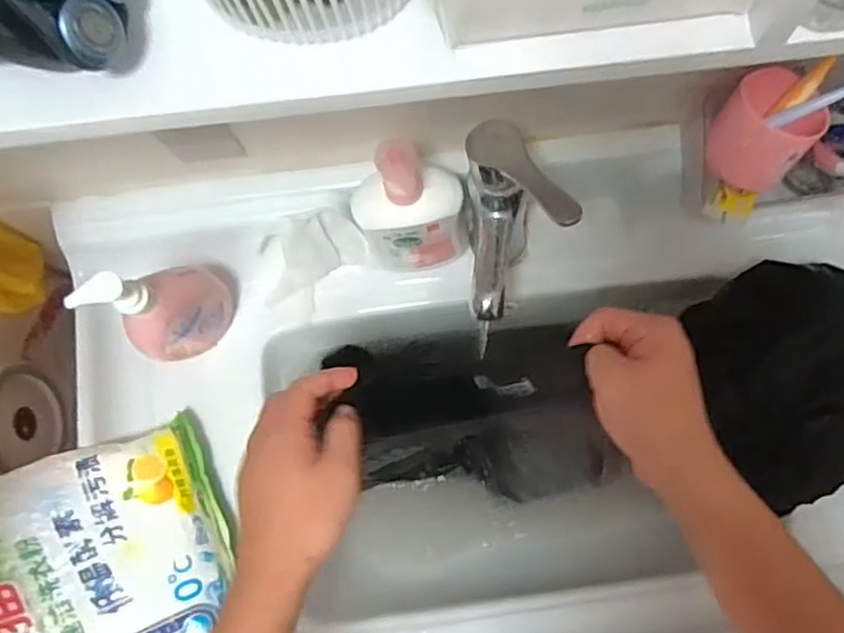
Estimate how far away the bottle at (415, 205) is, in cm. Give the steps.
Endpoints: (406, 141), (406, 272)
True size ≈ 11.6 cm
Apparent size = 272 - 141 = 131 px
Focal length ≈ 680 px
Distance = focal length * true size / apparent size = 680 * 11.6 / 131 = 60.2 cm
